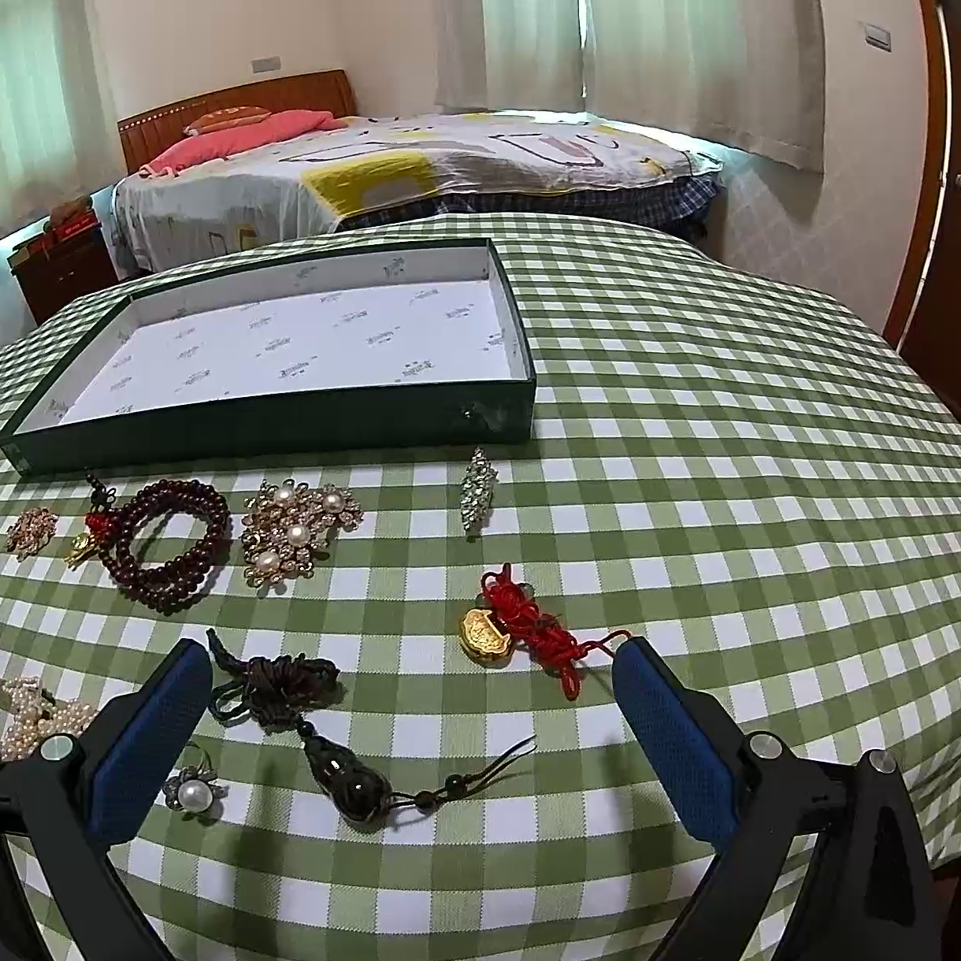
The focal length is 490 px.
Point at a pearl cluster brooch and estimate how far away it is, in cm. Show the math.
Location: (287, 521)
Edge pixels: (241, 535), (354, 527)
Span in the image = √((354 - 241)² + (535 - 527)²) = 113 px
Real span ≈ 4.8 cm
Depth = focal length · real span / span in the image = 490 · 4.8 / 113 = 20.8 cm
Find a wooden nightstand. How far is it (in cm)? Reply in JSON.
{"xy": [73, 268], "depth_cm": 154.9}
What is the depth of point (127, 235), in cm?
162.8
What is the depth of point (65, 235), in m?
1.456
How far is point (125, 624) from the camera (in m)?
0.173
